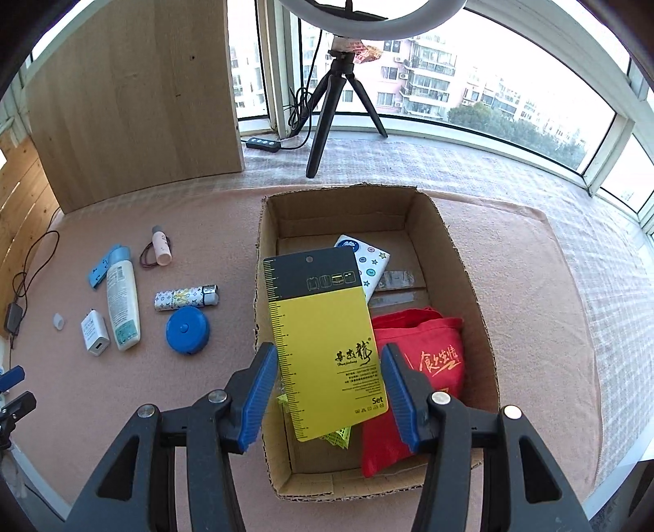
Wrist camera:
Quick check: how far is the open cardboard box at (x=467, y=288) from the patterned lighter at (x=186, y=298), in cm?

Approx. 27.1 centimeters.

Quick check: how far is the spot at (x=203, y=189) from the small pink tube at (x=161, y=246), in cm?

Approx. 13.0 centimeters.

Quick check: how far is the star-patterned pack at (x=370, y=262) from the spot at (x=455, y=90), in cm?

Approx. 44.6 centimeters.

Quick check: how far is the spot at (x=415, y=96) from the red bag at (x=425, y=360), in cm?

Approx. 48.9 centimeters.

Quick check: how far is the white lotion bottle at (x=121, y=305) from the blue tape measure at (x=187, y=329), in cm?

Approx. 10.2 centimeters.

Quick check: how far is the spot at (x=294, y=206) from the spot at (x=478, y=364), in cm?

Approx. 22.4 centimeters.

